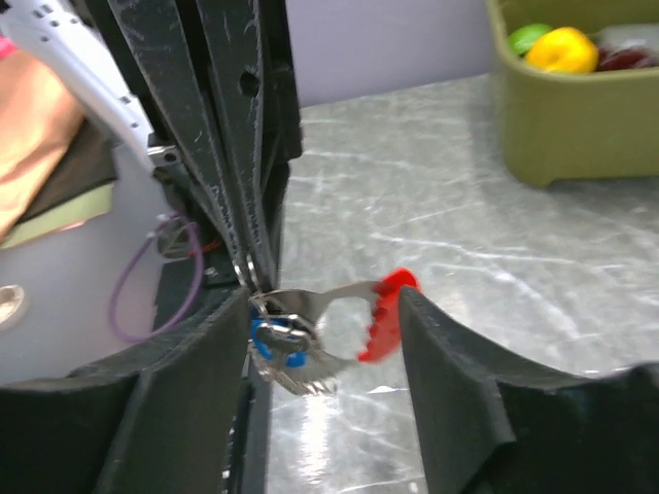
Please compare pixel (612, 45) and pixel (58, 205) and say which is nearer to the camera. pixel (612, 45)
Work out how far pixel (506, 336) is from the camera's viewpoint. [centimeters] 40.9
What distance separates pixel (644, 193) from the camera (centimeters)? 47.7
